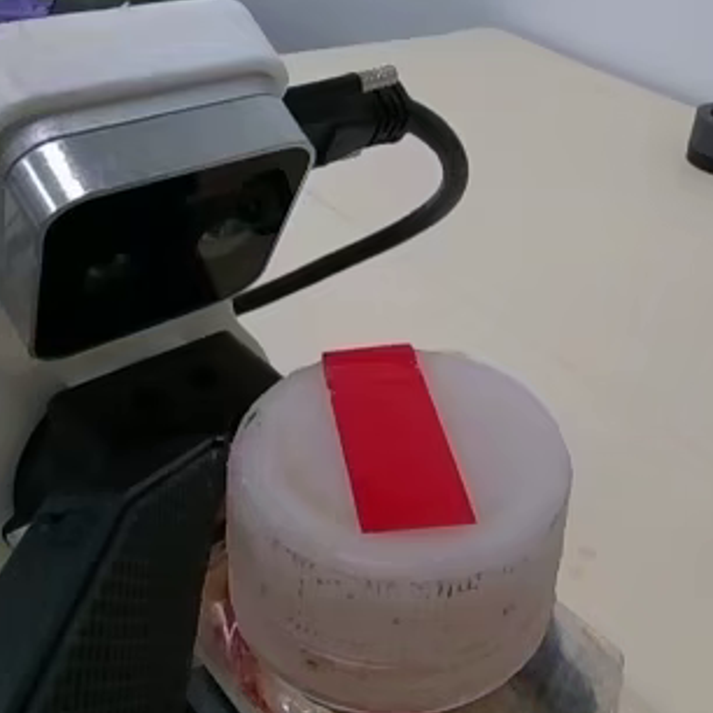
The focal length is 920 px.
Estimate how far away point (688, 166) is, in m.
0.668
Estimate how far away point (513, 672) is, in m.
0.107
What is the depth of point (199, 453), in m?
0.098
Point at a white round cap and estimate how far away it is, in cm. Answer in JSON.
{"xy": [390, 613], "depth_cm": 9.3}
